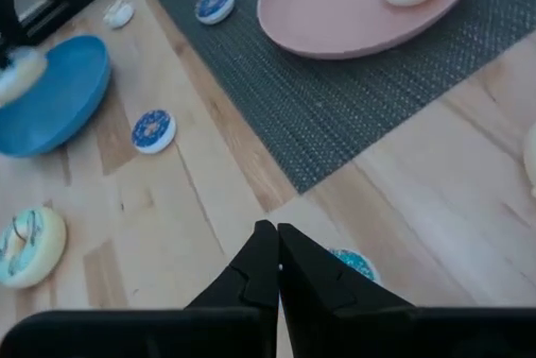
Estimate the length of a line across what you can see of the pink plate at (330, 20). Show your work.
True size ≈ 15.8 cm
Edge pixels: (260, 21), (434, 21)
Apparent size = 434 - 260 = 174 px
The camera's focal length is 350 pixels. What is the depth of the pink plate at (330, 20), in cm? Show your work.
Distance from the camera = focal length × true size / apparent size = 350 × 15.8 / 174 = 31.8 cm
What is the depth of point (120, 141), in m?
0.392
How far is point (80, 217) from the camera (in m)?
0.361
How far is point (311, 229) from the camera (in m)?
0.251
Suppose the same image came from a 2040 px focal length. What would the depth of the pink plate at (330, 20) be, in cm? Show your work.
Distance from the camera = focal length × true size / apparent size = 2040 × 15.8 / 174 = 185.2 cm
